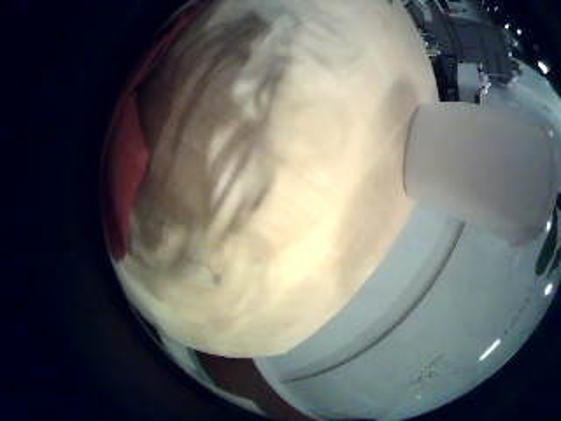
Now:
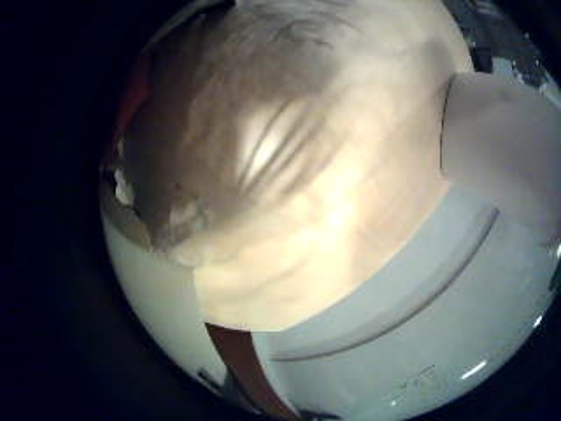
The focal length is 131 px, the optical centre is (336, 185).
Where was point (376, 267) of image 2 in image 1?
[358, 282]
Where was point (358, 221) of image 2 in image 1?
[336, 250]
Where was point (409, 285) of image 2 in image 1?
[395, 290]
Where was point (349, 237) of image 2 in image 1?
[330, 264]
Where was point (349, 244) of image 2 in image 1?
[331, 269]
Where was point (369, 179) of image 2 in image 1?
[341, 216]
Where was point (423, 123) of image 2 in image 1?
[386, 158]
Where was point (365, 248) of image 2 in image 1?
[345, 269]
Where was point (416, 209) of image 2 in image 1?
[387, 227]
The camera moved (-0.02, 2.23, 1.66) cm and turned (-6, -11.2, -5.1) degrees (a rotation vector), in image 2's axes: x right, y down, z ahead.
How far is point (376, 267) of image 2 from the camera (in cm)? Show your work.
In image 1: (358, 282)
Lens distortion: too large to triangulate
Estimated depth ≈ 20.1 cm
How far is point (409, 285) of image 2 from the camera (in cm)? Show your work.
In image 1: (395, 290)
Lens distortion: too large to triangulate
Estimated depth ≈ 46.2 cm
